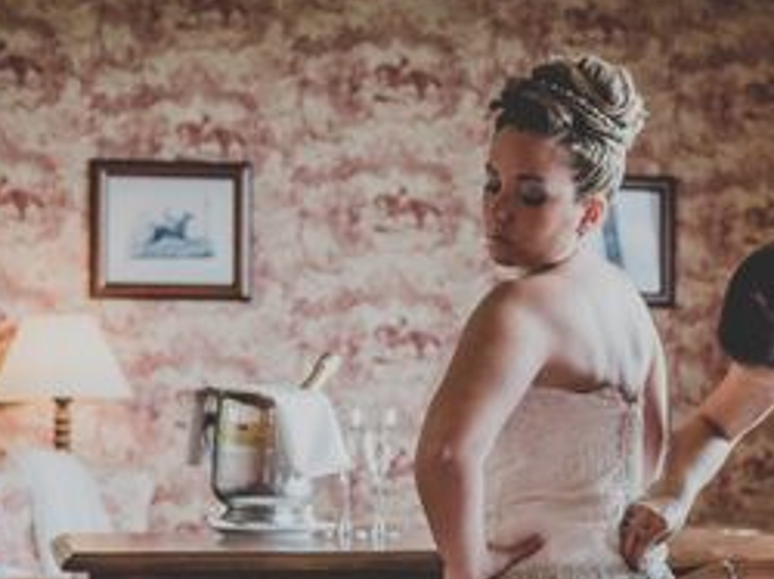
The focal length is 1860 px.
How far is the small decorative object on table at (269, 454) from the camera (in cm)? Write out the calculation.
Opposite edges: (313, 365), (312, 526)
Actual size ≈ 28.9 cm
Apparent size = √((313 - 312)² + (526 - 365)²) = 161 px
Distance = focal length × actual size / apparent size = 1860 × 28.9 / 161 = 333.9 cm
